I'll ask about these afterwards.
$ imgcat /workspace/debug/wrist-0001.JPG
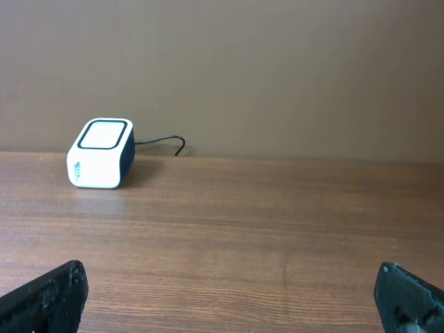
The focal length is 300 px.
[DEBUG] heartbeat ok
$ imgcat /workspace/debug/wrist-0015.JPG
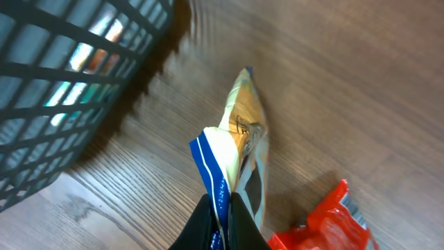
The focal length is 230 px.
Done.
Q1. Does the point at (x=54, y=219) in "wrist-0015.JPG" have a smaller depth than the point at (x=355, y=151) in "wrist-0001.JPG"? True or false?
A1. true

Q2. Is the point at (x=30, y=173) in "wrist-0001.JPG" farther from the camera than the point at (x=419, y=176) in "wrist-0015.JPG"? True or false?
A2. true

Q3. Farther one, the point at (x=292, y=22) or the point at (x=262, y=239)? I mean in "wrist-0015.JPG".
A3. point at (x=292, y=22)

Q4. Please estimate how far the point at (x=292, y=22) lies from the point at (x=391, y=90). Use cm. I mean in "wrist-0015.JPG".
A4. 15.5

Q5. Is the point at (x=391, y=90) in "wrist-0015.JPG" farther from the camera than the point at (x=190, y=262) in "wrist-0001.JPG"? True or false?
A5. false

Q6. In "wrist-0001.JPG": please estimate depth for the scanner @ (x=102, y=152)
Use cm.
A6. 49.8

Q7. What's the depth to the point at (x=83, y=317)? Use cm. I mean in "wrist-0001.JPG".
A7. 29.1

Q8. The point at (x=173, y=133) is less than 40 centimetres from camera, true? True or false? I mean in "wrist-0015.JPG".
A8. true

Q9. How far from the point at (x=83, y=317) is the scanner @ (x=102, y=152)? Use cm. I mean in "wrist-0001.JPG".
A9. 27.3

